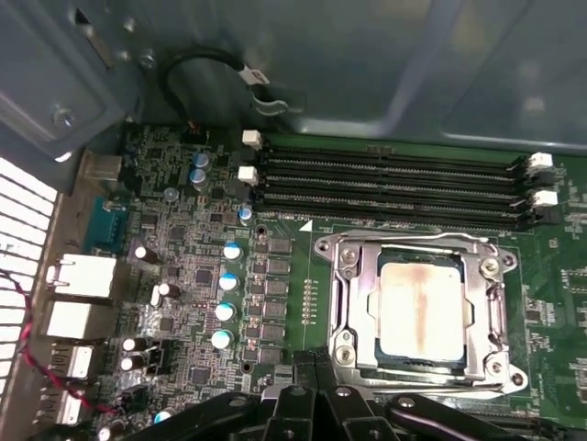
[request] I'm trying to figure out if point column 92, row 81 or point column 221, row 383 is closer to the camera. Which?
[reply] It looks like point column 92, row 81 is nearer.
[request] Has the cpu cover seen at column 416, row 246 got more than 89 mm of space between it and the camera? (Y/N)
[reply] Y
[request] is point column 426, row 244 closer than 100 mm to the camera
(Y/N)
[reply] N
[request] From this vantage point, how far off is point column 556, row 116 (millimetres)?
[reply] Close to 172 mm.
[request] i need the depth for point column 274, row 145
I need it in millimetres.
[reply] About 198 mm.
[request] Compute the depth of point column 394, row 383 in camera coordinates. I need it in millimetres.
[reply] The camera is 166 mm from point column 394, row 383.
